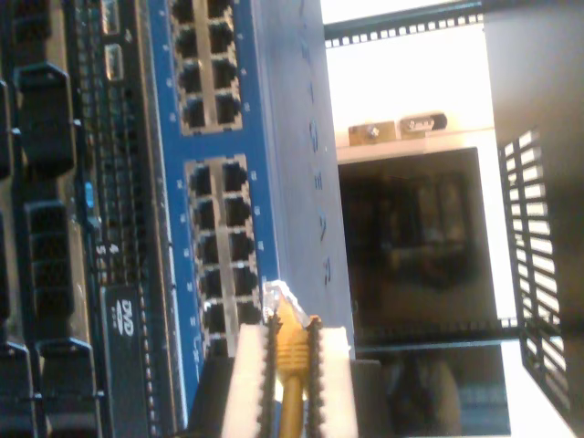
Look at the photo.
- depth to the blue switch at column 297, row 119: 28 cm
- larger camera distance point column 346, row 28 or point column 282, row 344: Point column 346, row 28
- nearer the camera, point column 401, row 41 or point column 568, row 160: Point column 568, row 160
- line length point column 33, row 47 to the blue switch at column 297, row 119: 12 cm
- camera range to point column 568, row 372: 40 cm
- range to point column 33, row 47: 22 cm
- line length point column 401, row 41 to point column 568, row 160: 52 cm
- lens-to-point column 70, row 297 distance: 21 cm
